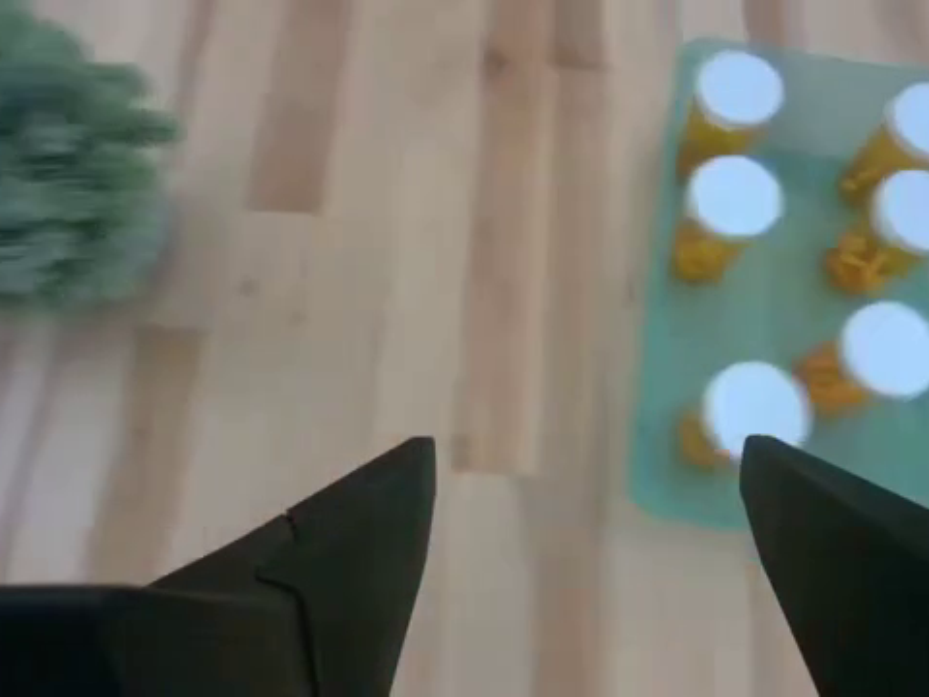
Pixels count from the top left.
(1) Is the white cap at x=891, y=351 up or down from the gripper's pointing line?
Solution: Down
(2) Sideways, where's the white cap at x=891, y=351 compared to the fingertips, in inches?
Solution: Right by 6.2 inches
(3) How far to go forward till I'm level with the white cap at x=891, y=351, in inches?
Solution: 7.0 inches
